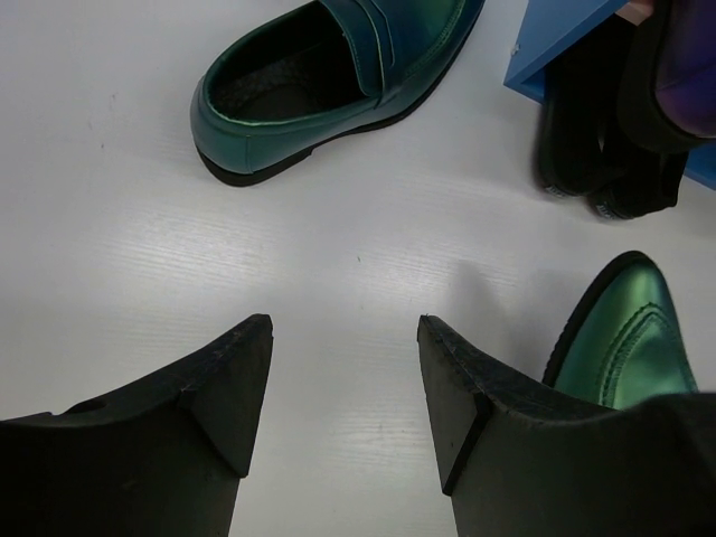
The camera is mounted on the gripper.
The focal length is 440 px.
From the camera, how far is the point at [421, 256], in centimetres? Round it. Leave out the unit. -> 41
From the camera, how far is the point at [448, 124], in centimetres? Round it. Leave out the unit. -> 42
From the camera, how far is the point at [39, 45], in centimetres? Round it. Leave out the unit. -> 34
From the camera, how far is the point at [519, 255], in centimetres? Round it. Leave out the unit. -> 43
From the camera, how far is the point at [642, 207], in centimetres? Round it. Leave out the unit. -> 40
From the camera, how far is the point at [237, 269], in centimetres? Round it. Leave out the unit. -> 37
